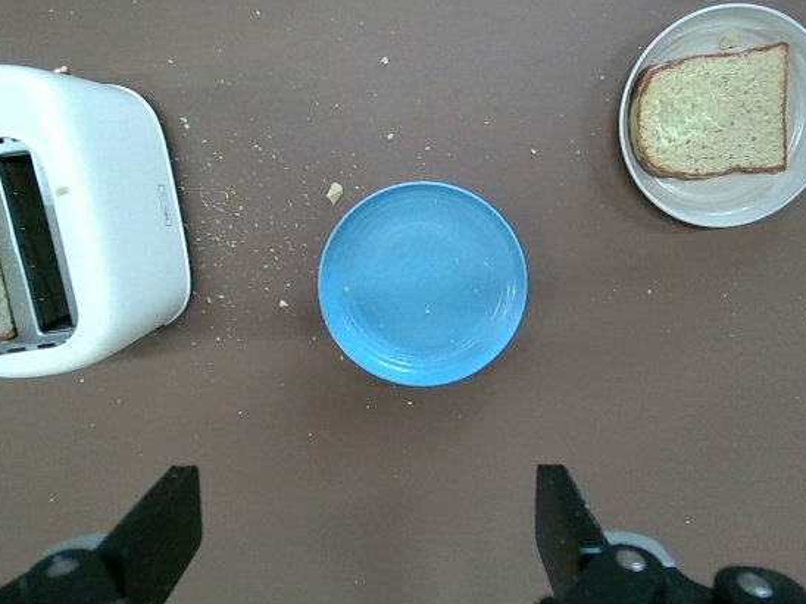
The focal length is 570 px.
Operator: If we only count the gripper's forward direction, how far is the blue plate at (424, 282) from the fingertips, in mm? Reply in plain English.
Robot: The forward distance from the fingertips along the gripper's pointing direction to the blue plate at (424, 282) is 395 millimetres.
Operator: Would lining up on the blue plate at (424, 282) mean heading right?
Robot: Yep
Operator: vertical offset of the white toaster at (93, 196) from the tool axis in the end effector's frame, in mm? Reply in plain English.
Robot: The up/down offset of the white toaster at (93, 196) from the tool axis, in the end effector's frame, is 88 millimetres up.
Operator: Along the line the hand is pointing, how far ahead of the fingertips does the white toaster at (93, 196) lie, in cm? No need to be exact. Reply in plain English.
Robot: The fingertips would draw even with the white toaster at (93, 196) after a forward move of 24 centimetres.
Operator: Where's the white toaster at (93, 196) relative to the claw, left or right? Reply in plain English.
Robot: In the photo, the white toaster at (93, 196) is found to the left of the gripper.
